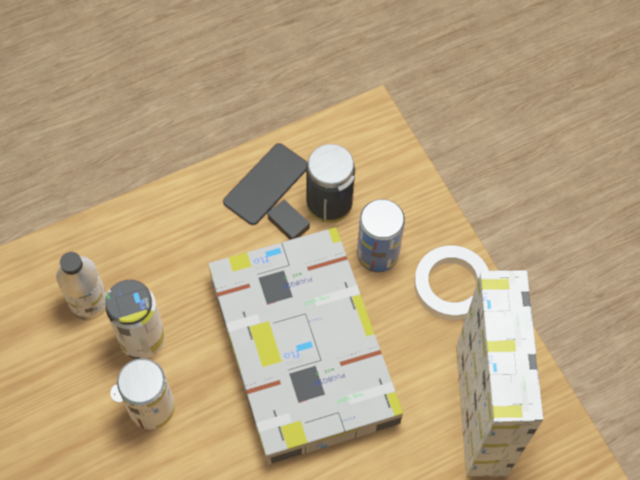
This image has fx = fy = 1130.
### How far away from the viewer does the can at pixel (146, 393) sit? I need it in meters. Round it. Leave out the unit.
1.5

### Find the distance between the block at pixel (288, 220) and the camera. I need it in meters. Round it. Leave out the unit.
1.7

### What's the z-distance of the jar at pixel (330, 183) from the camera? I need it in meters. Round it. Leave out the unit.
1.6

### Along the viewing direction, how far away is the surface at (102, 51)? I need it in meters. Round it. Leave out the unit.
2.8

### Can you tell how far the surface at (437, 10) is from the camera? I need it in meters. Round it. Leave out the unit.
2.8

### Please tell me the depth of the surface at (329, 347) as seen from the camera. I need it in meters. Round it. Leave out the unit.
1.6

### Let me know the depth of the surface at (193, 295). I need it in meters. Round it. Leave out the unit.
1.7

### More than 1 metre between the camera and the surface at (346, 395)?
Yes.

